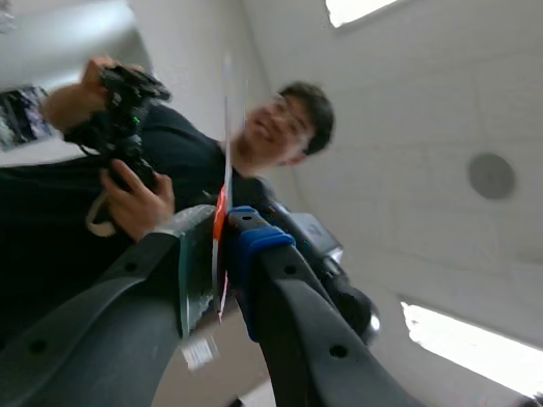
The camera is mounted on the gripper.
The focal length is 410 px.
[request] How far is the spot at pixel (177, 19) from me, looking through this camera? Reply in plain English.
[reply] The spot at pixel (177, 19) sits about 7.4 ft away.
[request] how far away is the spot at pixel (177, 19) from the spot at pixel (382, 135)
Reply in plain English.
[reply] It's about 4.4 ft.
[request] How far off is the spot at pixel (41, 341) from whoever took this picture? Reply in plain English.
[reply] It's 0.2 ft away.
[request] Guess how far the spot at pixel (248, 74) is from the lens. Reply in plain English.
[reply] 8.2 ft, roughly.
[request] Who's farther from the camera here, the spot at pixel (260, 23) or the spot at pixel (442, 147)? Reply in plain English.
[reply] The spot at pixel (260, 23), I'd say.
